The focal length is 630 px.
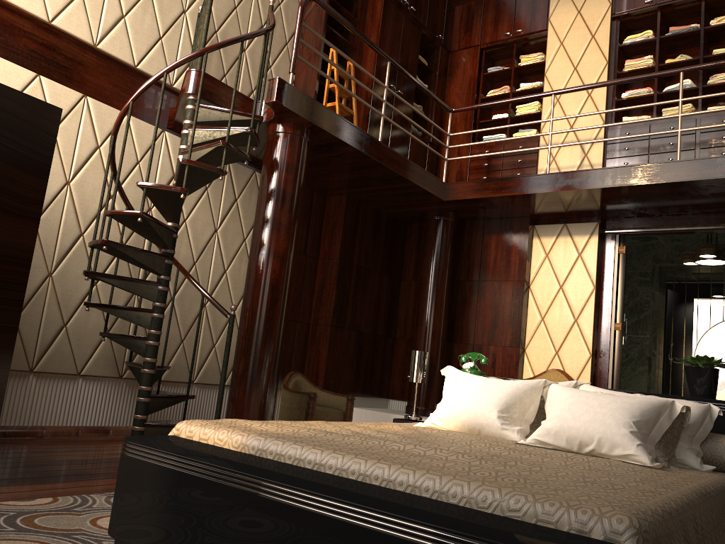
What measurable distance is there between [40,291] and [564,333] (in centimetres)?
413

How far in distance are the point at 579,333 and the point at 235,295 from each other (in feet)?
9.68

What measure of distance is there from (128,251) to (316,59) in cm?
272

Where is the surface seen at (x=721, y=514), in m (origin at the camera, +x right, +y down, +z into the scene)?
(1.17, 0.79, 2.04)

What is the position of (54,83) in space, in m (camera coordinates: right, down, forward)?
(-1.90, -1.16, 3.86)

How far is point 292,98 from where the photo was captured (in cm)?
406

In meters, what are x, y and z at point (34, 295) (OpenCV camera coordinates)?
(-1.97, 0.14, 3.78)

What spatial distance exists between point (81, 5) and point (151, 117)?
0.84 meters

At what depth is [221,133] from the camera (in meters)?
3.91

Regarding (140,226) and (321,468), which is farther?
(140,226)

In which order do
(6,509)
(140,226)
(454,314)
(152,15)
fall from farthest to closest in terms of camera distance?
(454,314) > (152,15) > (140,226) > (6,509)

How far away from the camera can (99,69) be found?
13.8ft

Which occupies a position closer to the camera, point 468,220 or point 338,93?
point 338,93

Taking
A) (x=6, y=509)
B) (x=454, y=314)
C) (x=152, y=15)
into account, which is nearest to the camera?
(x=6, y=509)

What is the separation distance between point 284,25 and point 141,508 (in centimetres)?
472

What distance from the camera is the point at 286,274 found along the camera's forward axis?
4150 millimetres

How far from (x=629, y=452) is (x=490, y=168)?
14.5ft

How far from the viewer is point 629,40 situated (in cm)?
586

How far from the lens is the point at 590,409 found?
2437 millimetres

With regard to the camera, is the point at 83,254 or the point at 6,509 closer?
the point at 6,509

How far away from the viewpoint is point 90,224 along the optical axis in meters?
4.07

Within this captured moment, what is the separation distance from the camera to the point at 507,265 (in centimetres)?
587

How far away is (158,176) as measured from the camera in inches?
176
